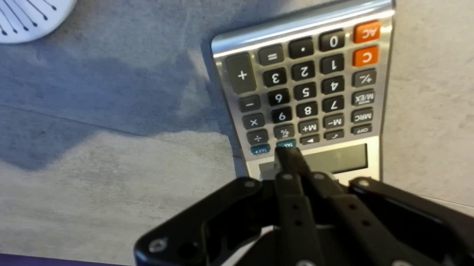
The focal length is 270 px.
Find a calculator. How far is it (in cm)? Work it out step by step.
Location: (305, 92)
Edges: (223, 91), (386, 91)
Size in pixels = 386 - 223 = 163 px
Actual size ≈ 10.3 cm
Depth = focal length * actual size / size in pixels = 270 * 10.3 / 163 = 17.1 cm
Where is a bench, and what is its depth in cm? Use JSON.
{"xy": [111, 192], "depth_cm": 24.4}
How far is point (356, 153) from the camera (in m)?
0.202
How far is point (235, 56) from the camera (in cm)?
15.3
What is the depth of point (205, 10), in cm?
14.8
